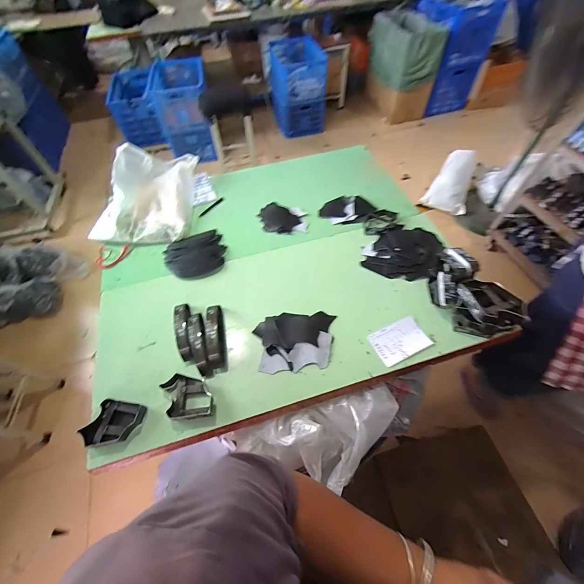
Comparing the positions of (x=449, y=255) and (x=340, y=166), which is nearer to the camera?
(x=449, y=255)

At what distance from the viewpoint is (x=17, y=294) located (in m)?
1.538

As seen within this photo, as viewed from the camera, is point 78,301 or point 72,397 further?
point 78,301

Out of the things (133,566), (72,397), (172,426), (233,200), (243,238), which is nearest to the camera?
(133,566)

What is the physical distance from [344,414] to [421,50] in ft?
8.792

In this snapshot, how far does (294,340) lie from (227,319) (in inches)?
8.50

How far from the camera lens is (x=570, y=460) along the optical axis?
3.774 feet

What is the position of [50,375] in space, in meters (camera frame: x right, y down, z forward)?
(-1.163, 0.402, 1.371)

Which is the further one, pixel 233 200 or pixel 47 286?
pixel 47 286

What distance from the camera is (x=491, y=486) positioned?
1.120m

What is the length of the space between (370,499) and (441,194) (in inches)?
73.44

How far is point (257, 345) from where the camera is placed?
81.7 centimetres

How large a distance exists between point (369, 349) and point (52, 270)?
76.48 inches

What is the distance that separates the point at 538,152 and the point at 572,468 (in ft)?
5.145

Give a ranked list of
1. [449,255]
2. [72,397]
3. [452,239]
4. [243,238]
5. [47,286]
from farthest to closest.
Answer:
1. [452,239]
2. [47,286]
3. [72,397]
4. [243,238]
5. [449,255]

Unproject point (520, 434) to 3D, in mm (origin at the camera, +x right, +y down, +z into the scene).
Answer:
(1022, 637, 1274)

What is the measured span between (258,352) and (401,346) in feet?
1.326

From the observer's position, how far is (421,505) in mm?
1086

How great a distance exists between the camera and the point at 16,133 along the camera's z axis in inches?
70.63

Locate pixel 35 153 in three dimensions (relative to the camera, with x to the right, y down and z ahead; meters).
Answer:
(-1.806, -0.976, 2.010)

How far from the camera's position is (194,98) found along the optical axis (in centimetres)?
229.9

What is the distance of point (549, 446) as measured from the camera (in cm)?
120.0

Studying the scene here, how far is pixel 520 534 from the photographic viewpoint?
3.337 ft
